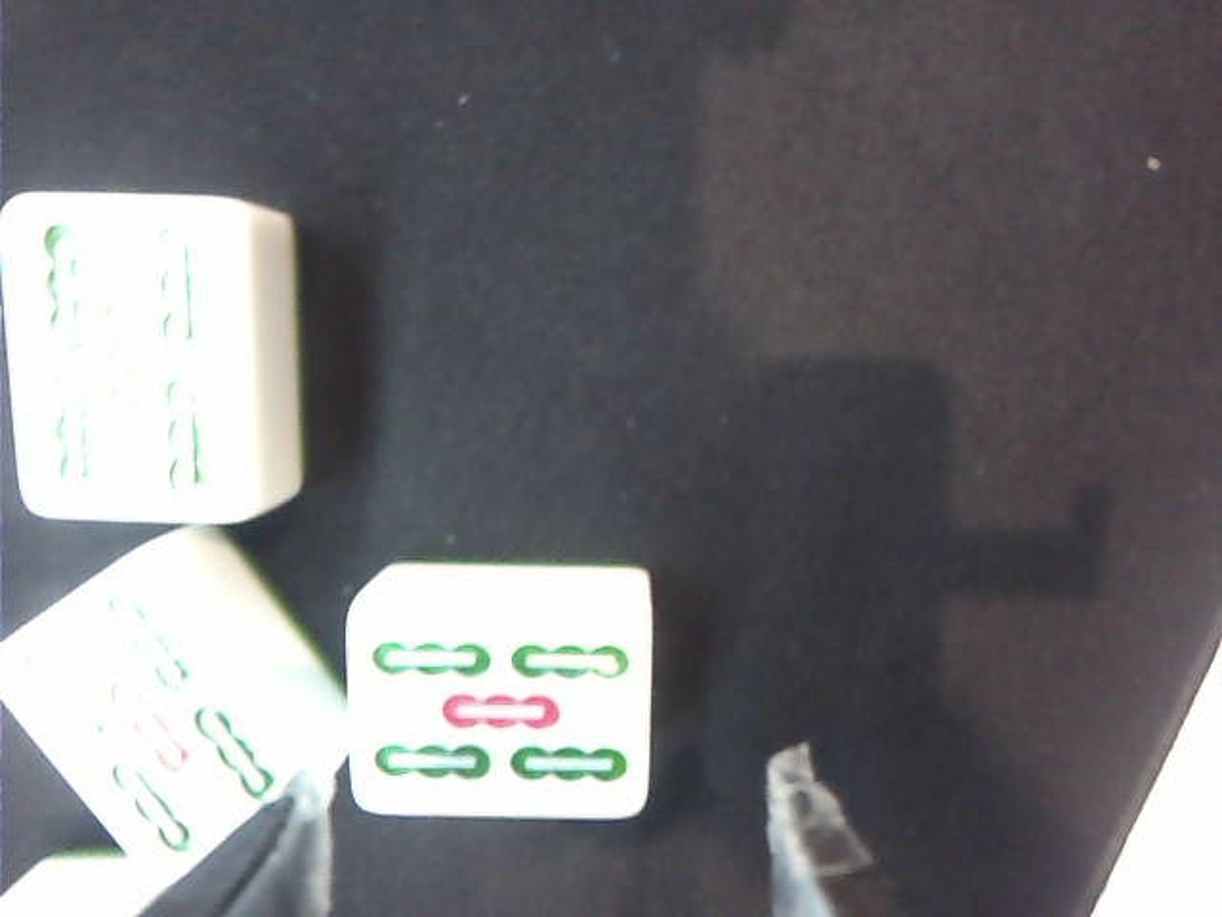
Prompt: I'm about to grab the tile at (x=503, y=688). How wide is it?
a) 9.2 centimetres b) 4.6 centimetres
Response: b)

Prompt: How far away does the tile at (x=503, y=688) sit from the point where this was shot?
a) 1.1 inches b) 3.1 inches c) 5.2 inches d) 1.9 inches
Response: c)

